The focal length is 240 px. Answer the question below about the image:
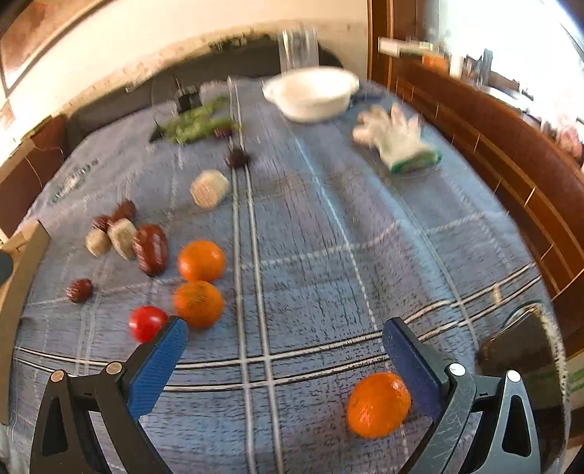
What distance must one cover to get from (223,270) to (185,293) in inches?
1.39

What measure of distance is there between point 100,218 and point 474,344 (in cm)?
37.9

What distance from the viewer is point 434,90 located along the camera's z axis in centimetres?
54.0

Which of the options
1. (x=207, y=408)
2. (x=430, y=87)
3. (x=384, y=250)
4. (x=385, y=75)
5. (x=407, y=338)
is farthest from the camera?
(x=385, y=75)

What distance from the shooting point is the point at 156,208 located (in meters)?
0.232

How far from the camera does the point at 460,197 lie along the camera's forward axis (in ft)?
0.680

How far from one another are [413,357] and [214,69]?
1409 mm

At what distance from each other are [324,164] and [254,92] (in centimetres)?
36.0

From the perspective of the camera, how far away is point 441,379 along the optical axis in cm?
5.6

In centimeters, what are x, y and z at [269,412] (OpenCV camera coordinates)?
(-1.2, 10.1, 10.8)

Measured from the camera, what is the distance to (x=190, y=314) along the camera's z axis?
0.133m

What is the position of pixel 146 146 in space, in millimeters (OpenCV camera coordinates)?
(-267, -172, 355)

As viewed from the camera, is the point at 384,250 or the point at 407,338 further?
the point at 384,250

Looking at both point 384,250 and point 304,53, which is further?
point 304,53

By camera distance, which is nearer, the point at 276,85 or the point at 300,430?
the point at 300,430

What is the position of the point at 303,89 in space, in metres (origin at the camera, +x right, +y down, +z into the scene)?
(0.023, -0.266, 0.365)

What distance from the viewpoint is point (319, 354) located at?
132 mm

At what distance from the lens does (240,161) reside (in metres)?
0.257

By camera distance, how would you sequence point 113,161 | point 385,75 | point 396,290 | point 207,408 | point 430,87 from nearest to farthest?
point 207,408, point 396,290, point 113,161, point 430,87, point 385,75

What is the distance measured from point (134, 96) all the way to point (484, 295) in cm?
163.0

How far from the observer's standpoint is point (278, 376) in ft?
0.405

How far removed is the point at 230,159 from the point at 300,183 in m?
0.090

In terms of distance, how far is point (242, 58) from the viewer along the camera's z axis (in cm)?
98.8
